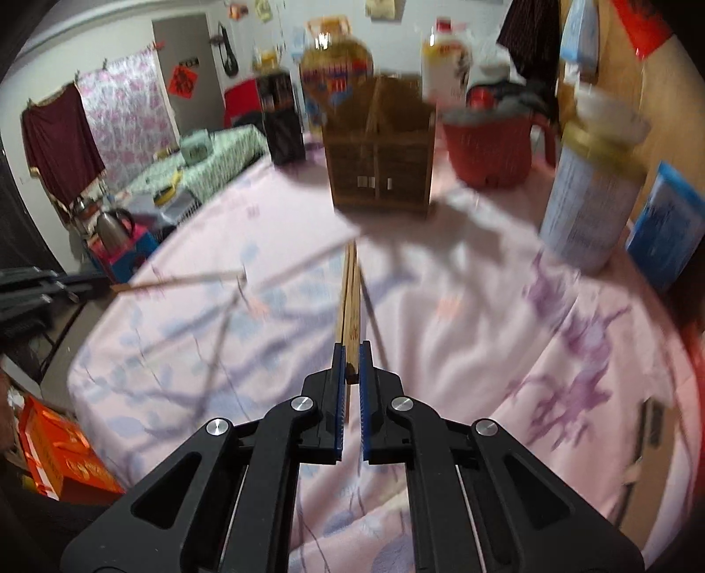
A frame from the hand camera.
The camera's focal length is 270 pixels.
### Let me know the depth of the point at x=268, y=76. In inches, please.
approximately 16.2 in

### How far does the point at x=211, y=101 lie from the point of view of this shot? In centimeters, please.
approximately 223.3 cm

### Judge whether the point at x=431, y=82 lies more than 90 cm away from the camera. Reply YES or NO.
NO

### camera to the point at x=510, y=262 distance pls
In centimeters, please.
approximately 29.6 cm

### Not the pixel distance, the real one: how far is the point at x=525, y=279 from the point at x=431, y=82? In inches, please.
approximately 17.0 in

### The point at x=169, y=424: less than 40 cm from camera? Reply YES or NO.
YES

